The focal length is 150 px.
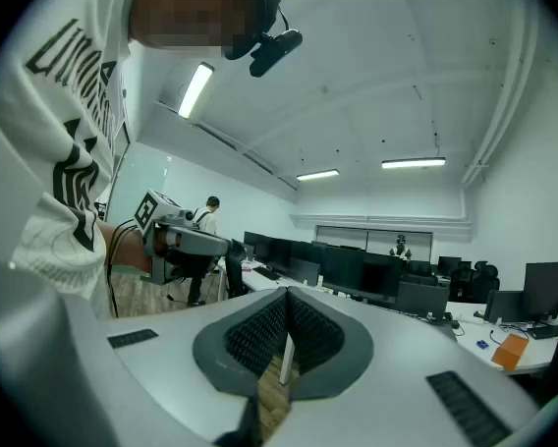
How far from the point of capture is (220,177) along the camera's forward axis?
142.01 inches

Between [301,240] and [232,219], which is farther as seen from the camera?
[301,240]

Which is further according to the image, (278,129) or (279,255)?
(278,129)

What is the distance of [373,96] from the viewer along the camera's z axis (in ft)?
5.039

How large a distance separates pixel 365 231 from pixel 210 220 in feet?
13.631

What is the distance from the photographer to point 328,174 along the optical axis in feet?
10.570

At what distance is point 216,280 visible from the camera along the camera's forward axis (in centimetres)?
297.4

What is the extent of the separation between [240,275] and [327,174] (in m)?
2.946

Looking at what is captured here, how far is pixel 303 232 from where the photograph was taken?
17.725 ft

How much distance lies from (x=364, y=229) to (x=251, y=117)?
428.8 centimetres

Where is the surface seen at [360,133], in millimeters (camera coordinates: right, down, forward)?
(1616, -1799, 2408)

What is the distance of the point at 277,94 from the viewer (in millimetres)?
2009

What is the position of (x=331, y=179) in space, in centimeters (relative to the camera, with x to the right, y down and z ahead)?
(176.3, -147.7, 464.5)

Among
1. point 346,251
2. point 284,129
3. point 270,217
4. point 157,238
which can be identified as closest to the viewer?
point 157,238

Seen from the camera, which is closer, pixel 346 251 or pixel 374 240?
pixel 346 251

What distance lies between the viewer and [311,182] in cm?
520.3

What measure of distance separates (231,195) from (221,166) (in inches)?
32.55

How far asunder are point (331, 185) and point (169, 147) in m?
4.686

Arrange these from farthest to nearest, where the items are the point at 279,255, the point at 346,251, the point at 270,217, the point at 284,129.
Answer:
1. the point at 270,217
2. the point at 284,129
3. the point at 279,255
4. the point at 346,251

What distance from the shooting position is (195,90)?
138.5 cm

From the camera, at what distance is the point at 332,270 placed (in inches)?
47.88

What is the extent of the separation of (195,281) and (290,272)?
137.1 cm

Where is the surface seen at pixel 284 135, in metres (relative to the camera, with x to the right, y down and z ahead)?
(0.110, -2.049, 3.089)
